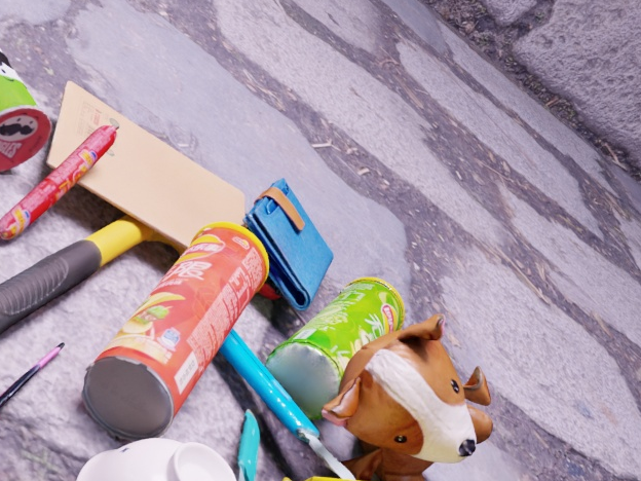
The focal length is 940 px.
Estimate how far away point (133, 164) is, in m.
0.85
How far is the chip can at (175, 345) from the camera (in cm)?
71.5
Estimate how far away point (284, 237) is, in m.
0.89
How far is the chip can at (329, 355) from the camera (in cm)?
86.6
